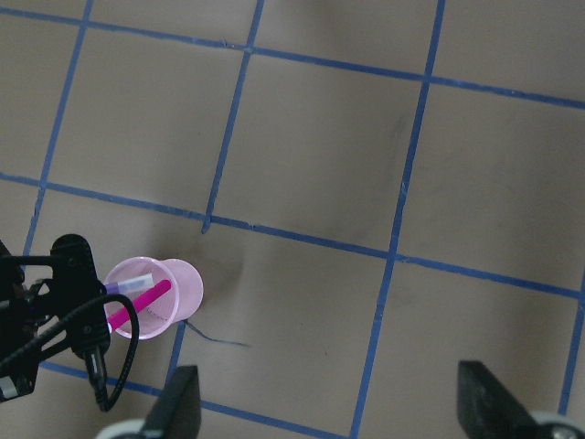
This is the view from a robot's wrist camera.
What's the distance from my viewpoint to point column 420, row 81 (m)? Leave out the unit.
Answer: 0.555
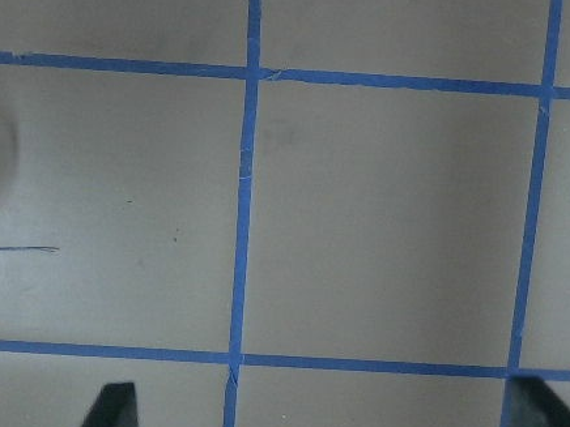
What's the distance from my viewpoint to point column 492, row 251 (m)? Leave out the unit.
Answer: 0.514
